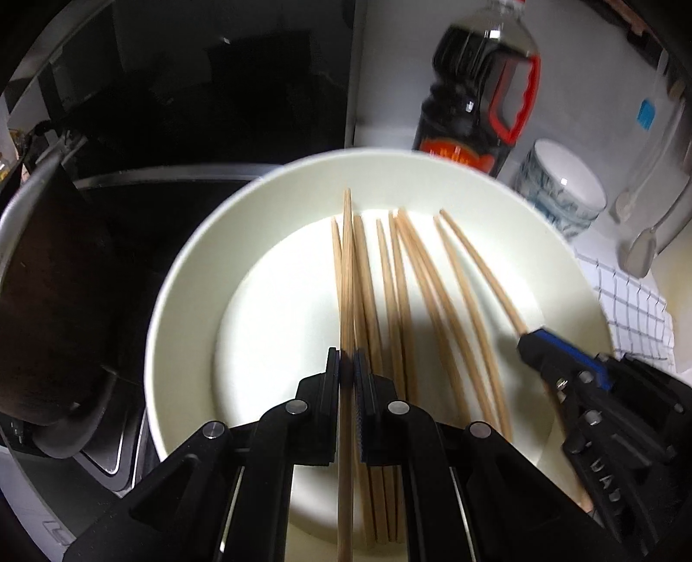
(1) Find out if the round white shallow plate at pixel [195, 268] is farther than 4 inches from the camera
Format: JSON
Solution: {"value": true}
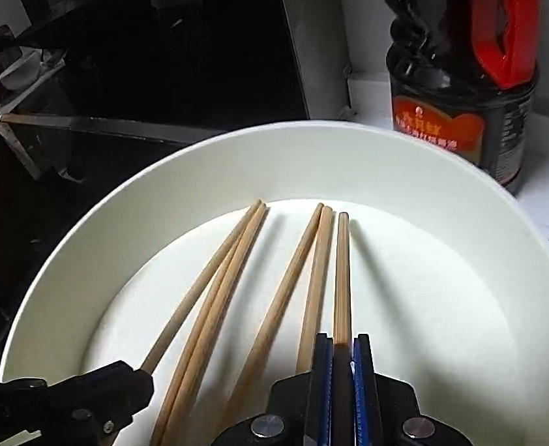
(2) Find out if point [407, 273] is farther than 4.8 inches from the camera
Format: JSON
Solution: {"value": true}
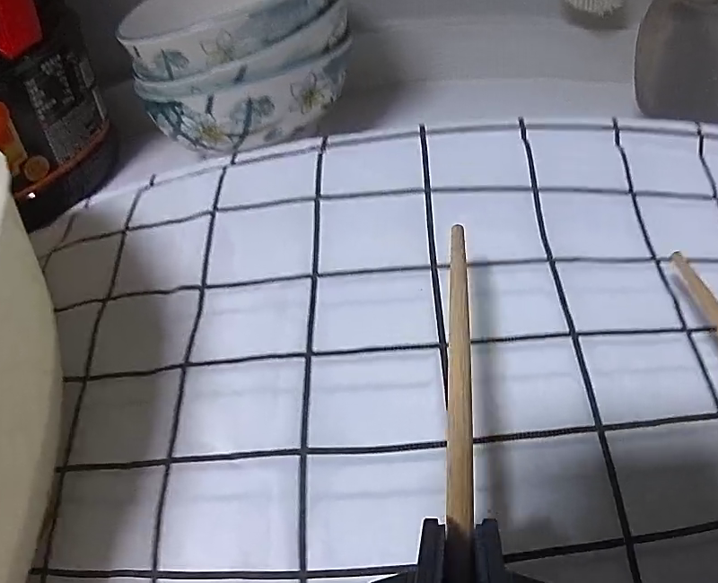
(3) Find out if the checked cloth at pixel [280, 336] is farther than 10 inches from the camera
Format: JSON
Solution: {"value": false}
